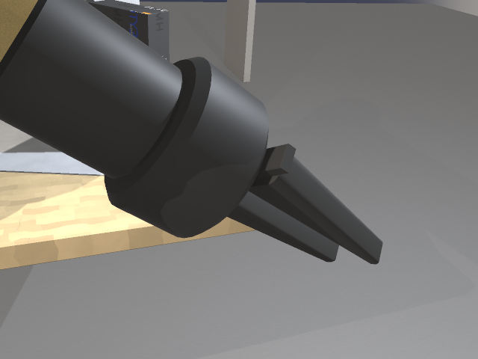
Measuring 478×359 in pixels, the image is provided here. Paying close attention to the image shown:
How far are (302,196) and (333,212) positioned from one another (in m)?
0.030

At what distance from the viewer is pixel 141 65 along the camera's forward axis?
20.0cm

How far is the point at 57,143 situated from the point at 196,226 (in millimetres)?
71

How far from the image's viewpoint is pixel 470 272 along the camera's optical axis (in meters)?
1.399

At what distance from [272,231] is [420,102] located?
8.672 feet

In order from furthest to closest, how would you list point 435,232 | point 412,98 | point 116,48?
point 412,98, point 435,232, point 116,48

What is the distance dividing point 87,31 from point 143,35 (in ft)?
1.243

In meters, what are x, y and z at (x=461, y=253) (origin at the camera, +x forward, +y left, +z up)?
(1.480, -0.683, -0.226)

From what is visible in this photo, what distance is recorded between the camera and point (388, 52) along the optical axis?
3691mm

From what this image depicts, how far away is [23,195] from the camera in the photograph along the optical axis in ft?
1.658

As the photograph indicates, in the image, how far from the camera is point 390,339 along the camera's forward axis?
115.7cm

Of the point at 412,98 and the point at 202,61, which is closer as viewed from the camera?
the point at 202,61

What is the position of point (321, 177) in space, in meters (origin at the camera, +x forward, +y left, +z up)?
(1.853, -0.318, 0.007)

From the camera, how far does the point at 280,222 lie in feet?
0.978

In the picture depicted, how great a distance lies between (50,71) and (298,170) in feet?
0.388

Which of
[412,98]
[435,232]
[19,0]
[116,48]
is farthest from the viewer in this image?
[412,98]

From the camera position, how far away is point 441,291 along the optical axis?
4.330 feet

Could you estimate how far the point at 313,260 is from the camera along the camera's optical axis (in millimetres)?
1402

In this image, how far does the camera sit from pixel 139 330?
1.131 metres

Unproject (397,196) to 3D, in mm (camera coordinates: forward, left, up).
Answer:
(1763, -581, -62)

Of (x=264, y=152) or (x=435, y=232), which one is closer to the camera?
(x=264, y=152)

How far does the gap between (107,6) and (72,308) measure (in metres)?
0.847

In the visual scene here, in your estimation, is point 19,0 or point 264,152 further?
point 264,152
